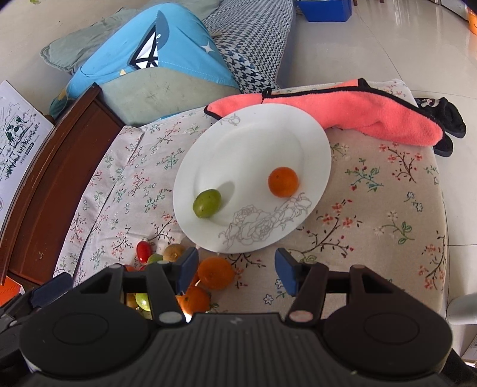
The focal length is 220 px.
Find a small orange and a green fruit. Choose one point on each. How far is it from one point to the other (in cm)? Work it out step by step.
Small orange: pixel (216, 273), depth ≈ 19.4 cm
Green fruit: pixel (207, 203), depth ≈ 24.0 cm
Gap across the image ≈ 6.4 cm
Depth gap = 24.0 - 19.4 = 4.6 cm
Distance = √(gap across the image² + depth gap²) = √(6.4² + 4.6²) = 7.9 cm
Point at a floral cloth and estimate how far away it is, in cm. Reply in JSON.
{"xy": [378, 215], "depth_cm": 17.8}
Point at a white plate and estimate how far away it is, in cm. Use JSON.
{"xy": [232, 159], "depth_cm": 28.3}
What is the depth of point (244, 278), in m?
0.20
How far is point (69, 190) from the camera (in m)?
0.38
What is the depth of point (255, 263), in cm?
20.6
